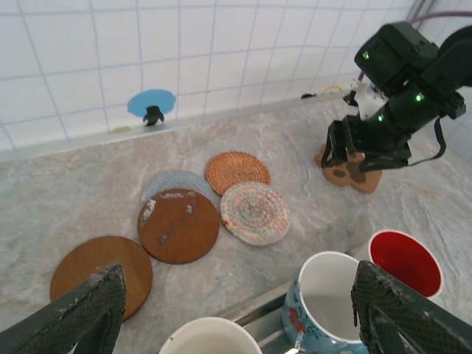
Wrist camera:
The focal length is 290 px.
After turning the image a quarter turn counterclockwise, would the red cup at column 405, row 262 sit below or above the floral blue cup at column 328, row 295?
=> above
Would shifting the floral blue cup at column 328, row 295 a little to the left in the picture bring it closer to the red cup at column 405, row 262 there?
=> no
